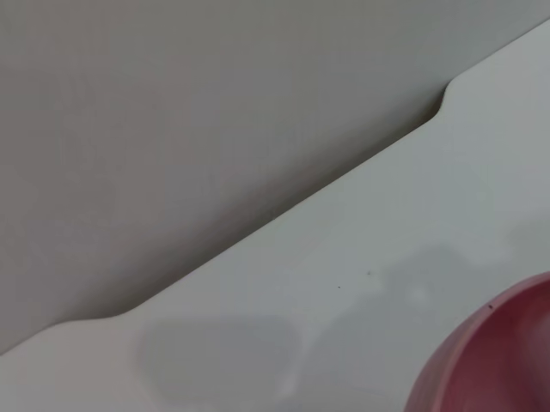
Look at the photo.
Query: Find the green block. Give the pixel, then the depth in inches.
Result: No green block in view, so I can't say.
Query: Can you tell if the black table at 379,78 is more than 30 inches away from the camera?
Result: No black table in view, so I can't say.
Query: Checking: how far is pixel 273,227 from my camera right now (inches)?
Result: 15.6 inches.
